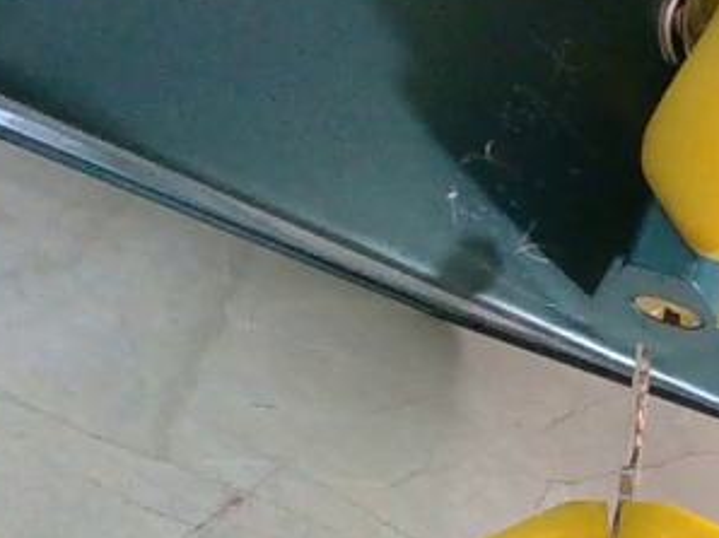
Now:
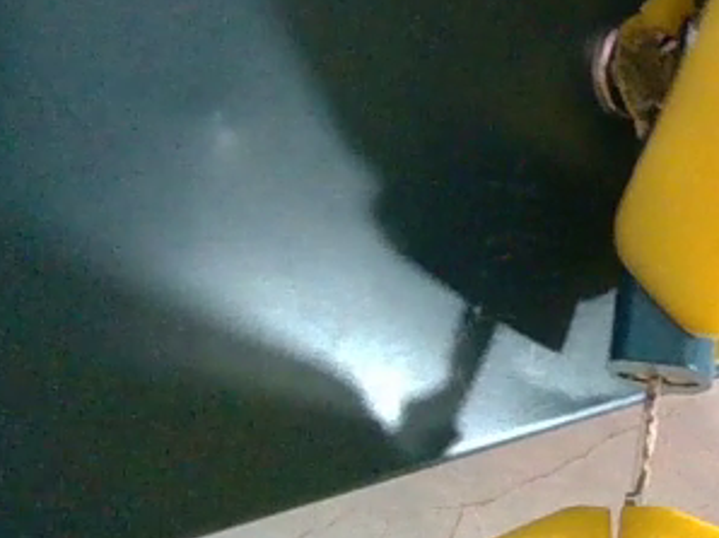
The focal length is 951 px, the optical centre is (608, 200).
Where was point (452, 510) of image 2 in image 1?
[542, 481]
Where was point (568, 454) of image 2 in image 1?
[647, 460]
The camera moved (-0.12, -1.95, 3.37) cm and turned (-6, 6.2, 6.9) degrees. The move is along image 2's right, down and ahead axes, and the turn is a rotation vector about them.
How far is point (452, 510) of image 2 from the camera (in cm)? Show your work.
Match in image 1: (542, 481)
Lens distortion: small
Corrected for the turn = (542, 481) rotated by (6, -6.2, -6.9) degrees = (469, 390)
Disparity in y = 390 - 510 = -120 px
Pixels from centre = 390 - 200 = 190 px
Depth = (focal length × move down - pixels from centre × move ahead) / disparity = (951 × (-1.95) - 190 × 3.37) / (-120) = (-1854.45 - 640.3) / (-120) = -2494.75 / (-120) = 20.8 cm
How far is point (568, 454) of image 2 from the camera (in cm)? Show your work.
Match in image 1: (647, 460)
Lens distortion: small
Corrected for the turn = (647, 460) rotated by (6, -6.2, -6.9) degrees = (569, 355)
Disparity in y = 355 - 454 = -99 px
Pixels from centre = 355 - 200 = 155 px
Depth = (focal length × move down - pixels from centre × move ahead) / disparity = (951 × (-1.95) - 155 × 3.37) / (-99) = (-1854.45 - 522.35) / (-99) = -2376.8 / (-99) = 24.0 cm
